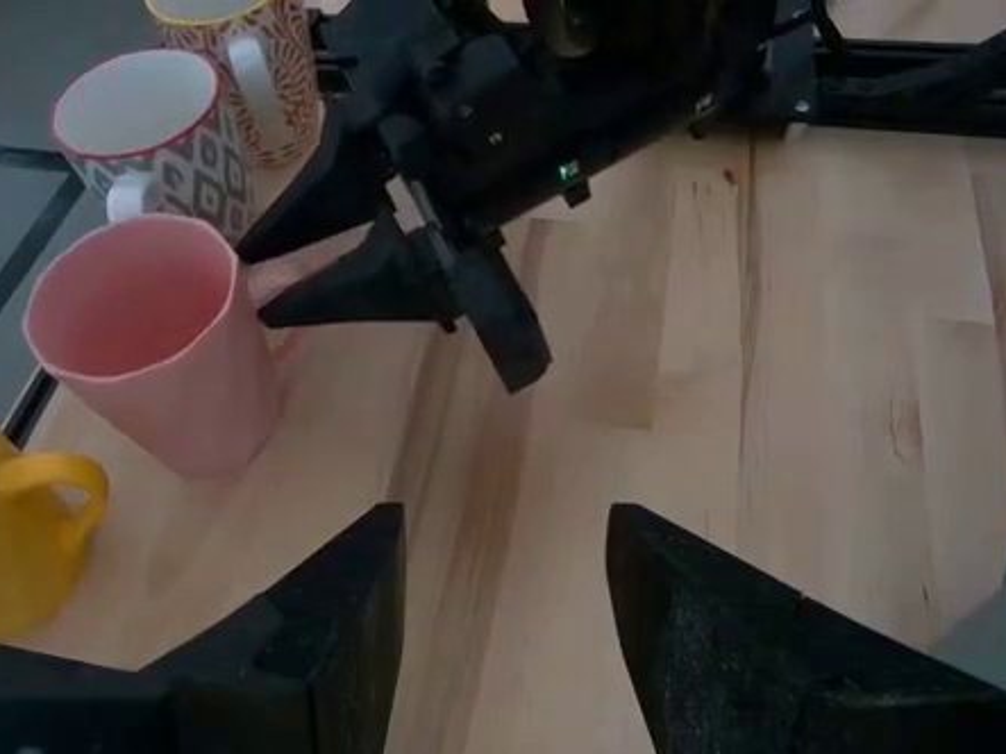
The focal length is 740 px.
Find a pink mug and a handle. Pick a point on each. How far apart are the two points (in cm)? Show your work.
Pink mug: pixel (141, 325), depth ≈ 34.3 cm
Handle: pixel (30, 473), depth ≈ 27.5 cm
Difference in the image plane ≈ 6.5 cm
Depth difference = 34.3 - 27.5 = 6.8 cm
Straight-line distance = √(difference in the image plane² + depth difference²) = √(6.5² + 6.8²) = 9.4 cm
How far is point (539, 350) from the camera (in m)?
0.263
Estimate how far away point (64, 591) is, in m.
0.331
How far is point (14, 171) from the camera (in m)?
1.872
